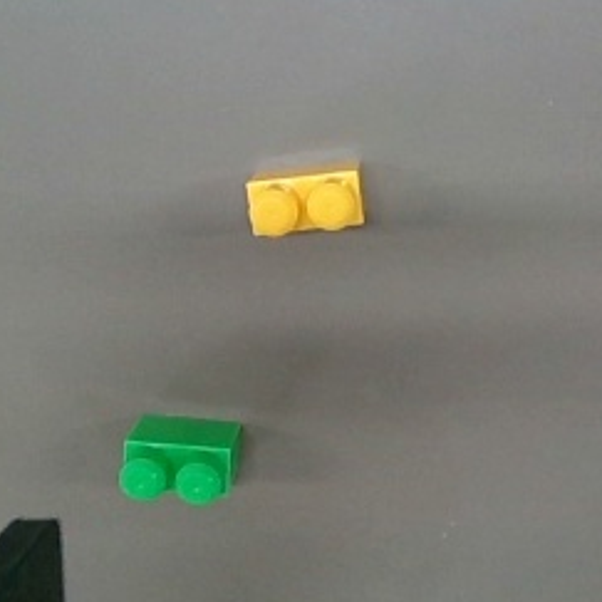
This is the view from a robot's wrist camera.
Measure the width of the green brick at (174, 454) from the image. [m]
0.065 m
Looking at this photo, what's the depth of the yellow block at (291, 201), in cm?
53.0 cm
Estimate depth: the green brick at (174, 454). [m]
0.559 m
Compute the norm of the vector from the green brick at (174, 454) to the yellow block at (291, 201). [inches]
6.6 in
